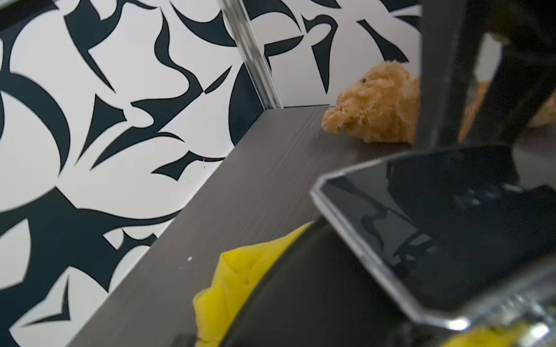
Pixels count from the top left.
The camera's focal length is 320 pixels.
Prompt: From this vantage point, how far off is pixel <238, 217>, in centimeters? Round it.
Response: 53cm

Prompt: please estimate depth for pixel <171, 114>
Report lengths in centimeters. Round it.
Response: 61cm

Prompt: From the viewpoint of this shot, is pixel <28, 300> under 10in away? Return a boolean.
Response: false

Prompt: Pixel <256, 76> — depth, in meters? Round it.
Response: 0.77m

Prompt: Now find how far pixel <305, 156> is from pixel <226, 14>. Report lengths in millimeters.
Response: 352mm

